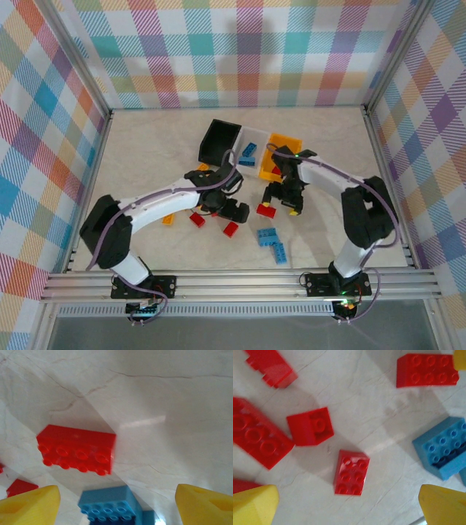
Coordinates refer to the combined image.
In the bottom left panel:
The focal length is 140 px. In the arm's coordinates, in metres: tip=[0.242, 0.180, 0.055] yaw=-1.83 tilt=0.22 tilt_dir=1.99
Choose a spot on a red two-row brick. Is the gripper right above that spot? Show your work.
Red two-row brick: at (76, 448)
Going straight down, the gripper lands at: (125, 448)
Gap right in the image ≈ -0.035 m
Gap up in the image ≈ 0.012 m
Image right, in the arm's axes = (cos(yaw), sin(yaw)) = (cos(-1.83), sin(-1.83)) = (-0.256, -0.967)
Image up, in the arm's axes = (-sin(yaw), cos(yaw)) = (0.967, -0.256)
Move = gap right × image right + gap up × image up = -0.035 × (-0.256, -0.967) + 0.012 × (0.967, -0.256) = (0.021, 0.031) m
Target = tip + move = (0.242, 0.180) + (0.021, 0.031) = (0.263, 0.211) m
Length of the move = √(0.021² + 0.031²) = 0.037 m
Lined up (within 0.02 m)? 0.037 ≥ 0.02, so no
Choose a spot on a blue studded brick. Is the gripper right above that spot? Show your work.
Blue studded brick: at (109, 503)
Going straight down, the gripper lands at: (125, 448)
Gap right in the image ≈ -0.013 m
Gap up in the image ≈ -0.063 m
Image right, in the arm's axes = (cos(yaw), sin(yaw)) = (cos(-1.83), sin(-1.83)) = (-0.256, -0.967)
Image up, in the arm's axes = (-sin(yaw), cos(yaw)) = (0.967, -0.256)
Move = gap right × image right + gap up × image up = -0.013 × (-0.256, -0.967) + (-0.063) × (0.967, -0.256) = (-0.058, 0.029) m
Target = tip + move = (0.242, 0.180) + (-0.058, 0.029) = (0.184, 0.209) m
Length of the move = √((-0.058)² + 0.029²) = 0.065 m
Lined up (within 0.02 m)? 0.065 ≥ 0.02, so no
